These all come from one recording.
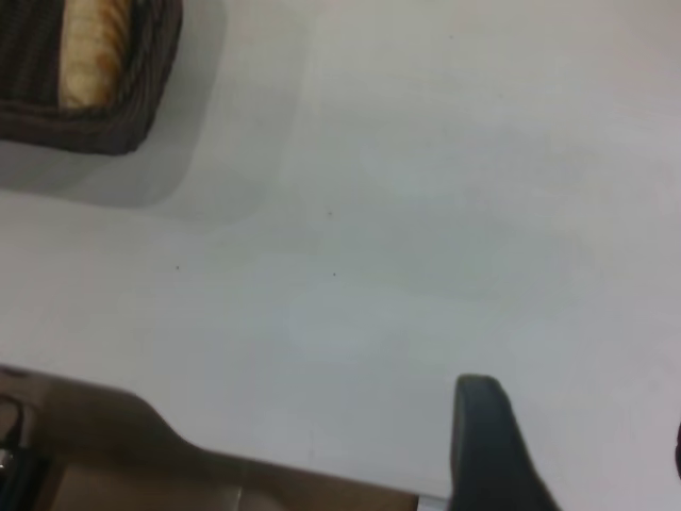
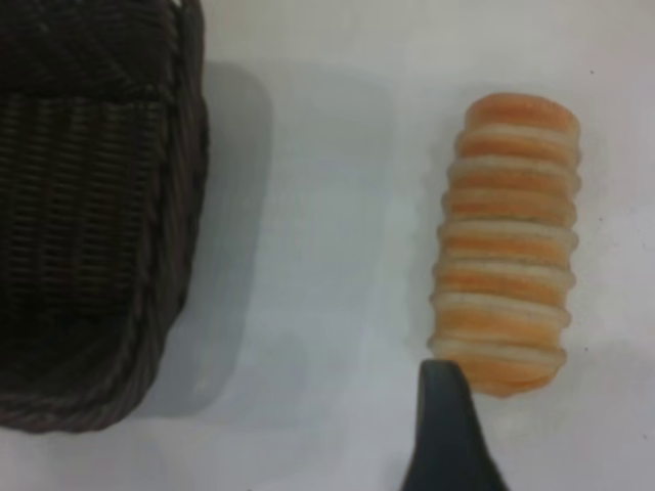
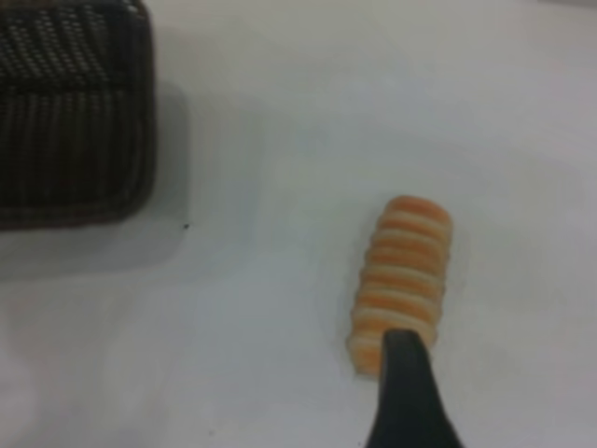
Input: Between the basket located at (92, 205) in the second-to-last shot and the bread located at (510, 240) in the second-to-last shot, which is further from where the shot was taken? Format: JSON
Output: {"value": "basket"}
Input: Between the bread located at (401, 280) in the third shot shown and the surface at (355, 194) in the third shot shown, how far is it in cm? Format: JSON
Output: {"value_cm": 11}
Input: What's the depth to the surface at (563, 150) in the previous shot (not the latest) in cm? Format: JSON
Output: {"value_cm": 29}
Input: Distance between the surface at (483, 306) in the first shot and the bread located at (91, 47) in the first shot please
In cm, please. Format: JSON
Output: {"value_cm": 30}
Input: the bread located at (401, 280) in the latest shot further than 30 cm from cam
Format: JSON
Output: {"value": true}
